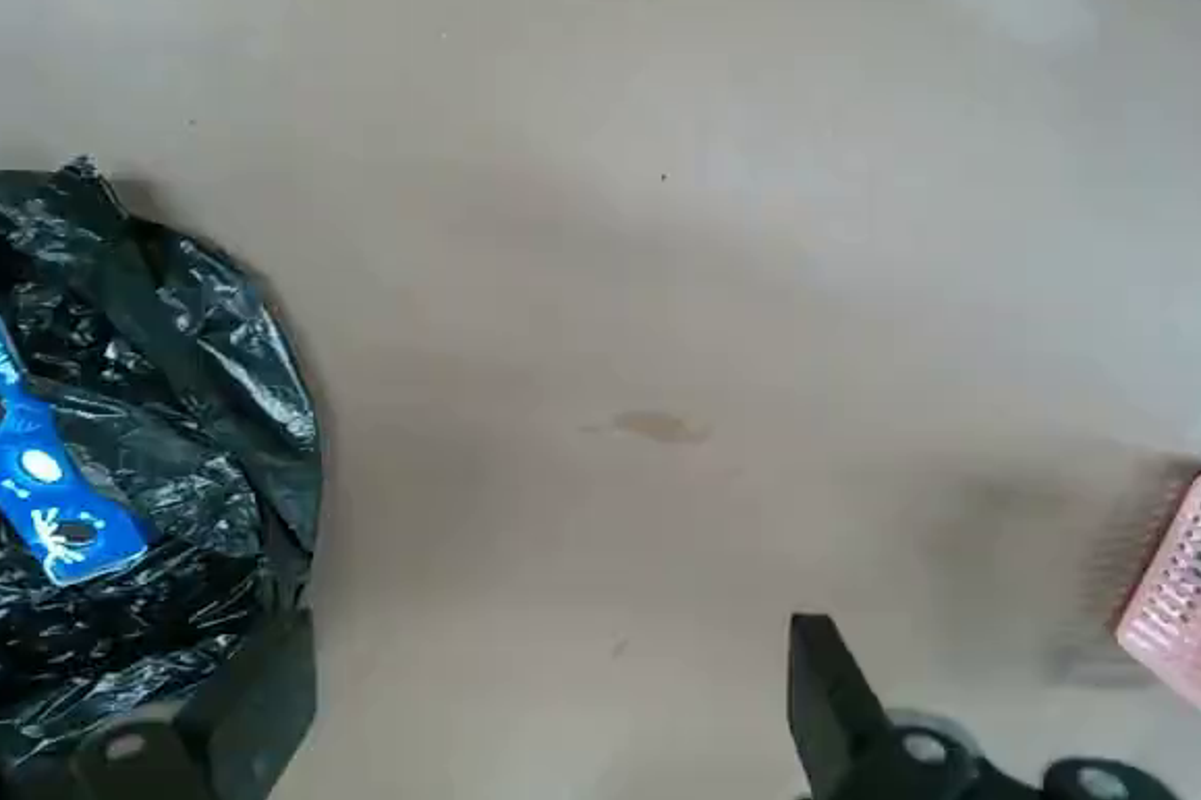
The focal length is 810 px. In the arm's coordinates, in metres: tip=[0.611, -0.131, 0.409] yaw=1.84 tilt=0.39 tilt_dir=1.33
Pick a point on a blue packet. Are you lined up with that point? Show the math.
Blue packet: pixel (77, 529)
Spot straight below the gripper: (382, 259)
Error right in the picture ≈ -0.188 m
Error up in the picture ≈ -0.133 m
Picture right, in the arm's axes = (cos(yaw), sin(yaw)) = (cos(1.84), sin(1.84)) = (-0.266, 0.964)
Picture up, in the arm's axes = (-sin(yaw), cos(yaw)) = (-0.964, -0.266)
Move = error right × picture right + error up × picture up = -0.188 × (-0.266, 0.964) + (-0.133) × (-0.964, -0.266) = (0.178, -0.146) m
Target = tip + move = (0.611, -0.131) + (0.178, -0.146) = (0.789, -0.277) m
Length of the move = √(0.178² + (-0.146)²) = 0.230 m
Lined up (within 0.02 m)? 0.230 ≥ 0.02, so no
